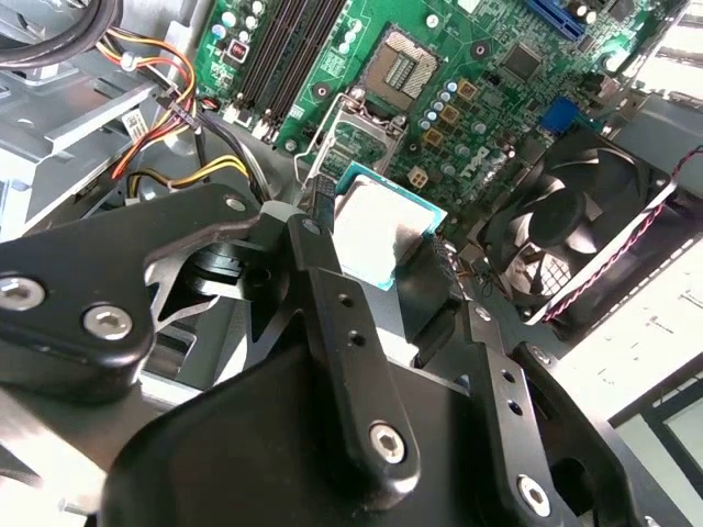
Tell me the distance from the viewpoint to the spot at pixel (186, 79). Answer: Around 26.9 centimetres.
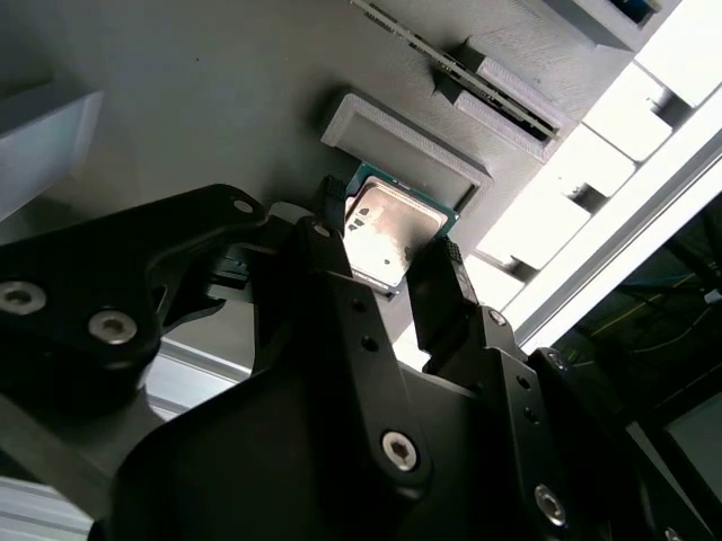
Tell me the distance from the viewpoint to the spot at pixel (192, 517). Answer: Around 5.2 centimetres.
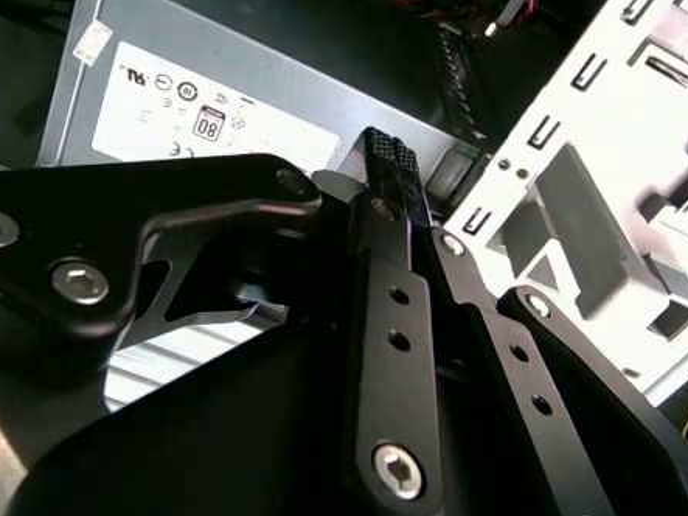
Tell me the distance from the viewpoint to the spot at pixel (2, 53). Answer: Around 30.8 centimetres.
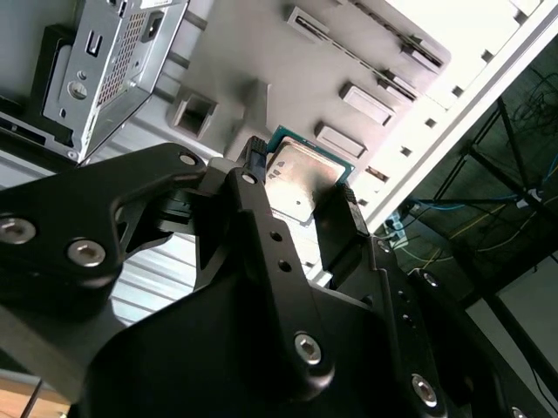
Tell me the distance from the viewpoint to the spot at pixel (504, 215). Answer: Around 148.1 centimetres.
